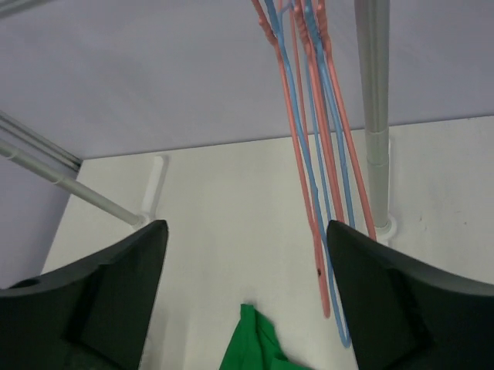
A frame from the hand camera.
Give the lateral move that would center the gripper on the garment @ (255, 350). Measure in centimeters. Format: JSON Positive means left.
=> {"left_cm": -1.1}
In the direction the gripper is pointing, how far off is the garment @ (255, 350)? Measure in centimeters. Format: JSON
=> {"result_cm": 3.7}
